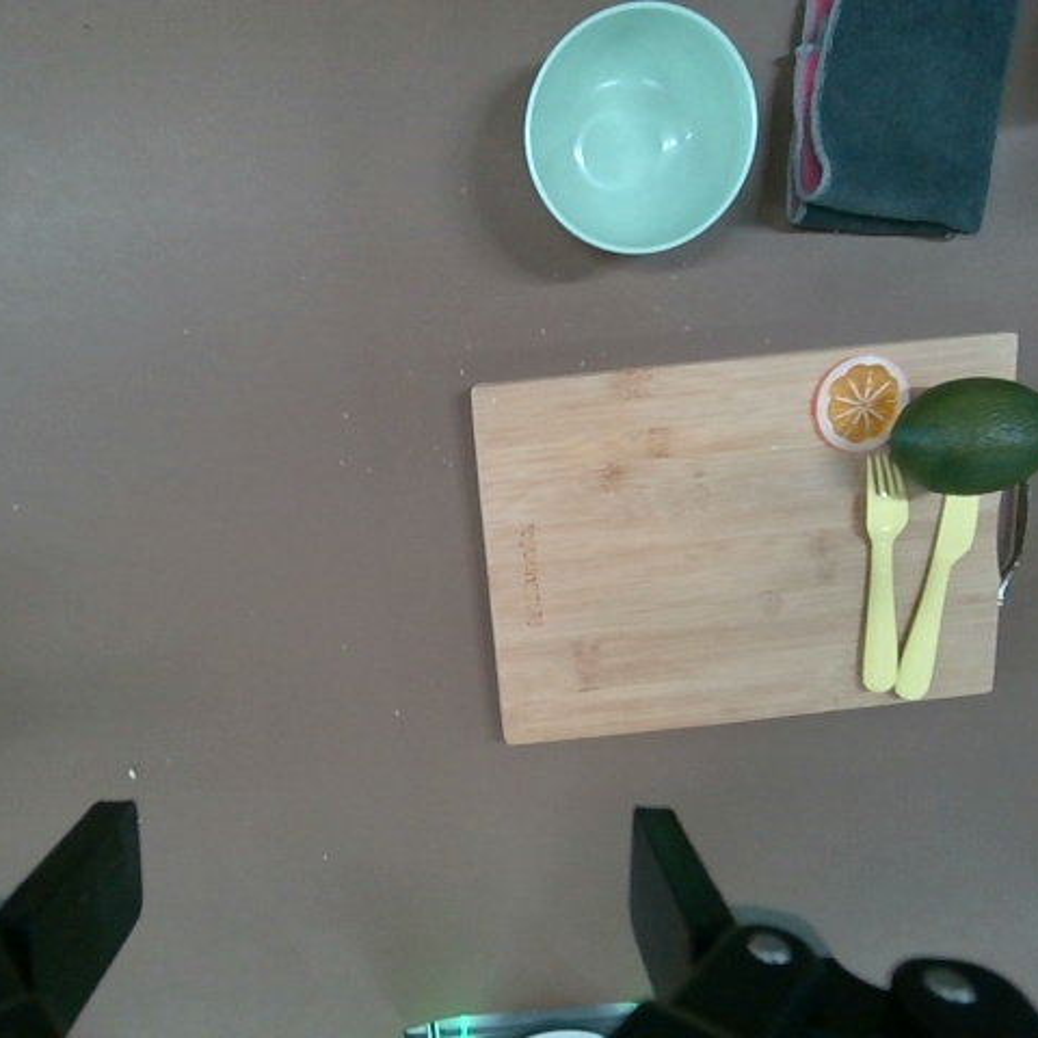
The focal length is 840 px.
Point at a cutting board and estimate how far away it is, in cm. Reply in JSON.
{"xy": [675, 539], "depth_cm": 52.2}
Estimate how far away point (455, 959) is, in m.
0.61
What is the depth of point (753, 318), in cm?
50.2
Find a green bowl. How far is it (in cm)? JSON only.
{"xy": [643, 98], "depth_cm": 45.4}
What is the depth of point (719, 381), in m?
0.50
